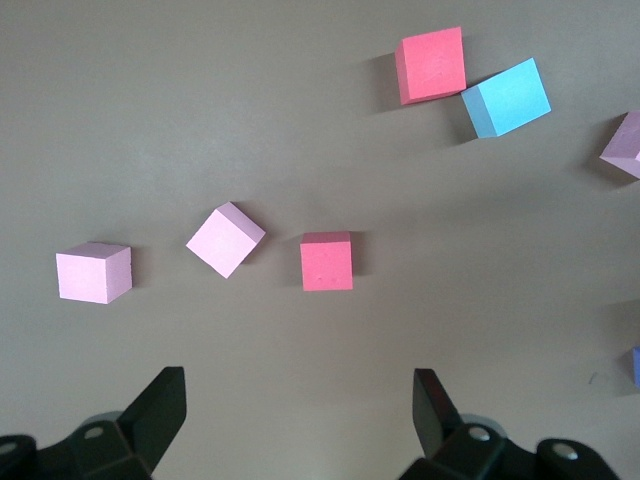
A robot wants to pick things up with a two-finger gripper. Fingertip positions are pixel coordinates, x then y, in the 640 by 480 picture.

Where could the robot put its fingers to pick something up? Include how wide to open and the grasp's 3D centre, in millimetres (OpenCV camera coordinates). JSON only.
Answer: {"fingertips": [[202, 216], [253, 260]], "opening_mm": 83, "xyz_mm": [-120, -7, 490]}

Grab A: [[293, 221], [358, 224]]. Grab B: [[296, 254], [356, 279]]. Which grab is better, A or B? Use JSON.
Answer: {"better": "B", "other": "slips"}

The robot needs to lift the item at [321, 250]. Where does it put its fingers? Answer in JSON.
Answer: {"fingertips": [[296, 260], [359, 257]]}

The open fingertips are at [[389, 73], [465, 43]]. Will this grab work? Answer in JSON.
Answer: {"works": true}

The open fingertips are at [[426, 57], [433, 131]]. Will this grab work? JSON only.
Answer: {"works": false, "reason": "finger_hits_object"}

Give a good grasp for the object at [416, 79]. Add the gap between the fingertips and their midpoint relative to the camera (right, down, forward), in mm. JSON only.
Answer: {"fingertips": [[390, 81], [465, 53]], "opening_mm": 87, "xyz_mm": [117, -198, 431]}

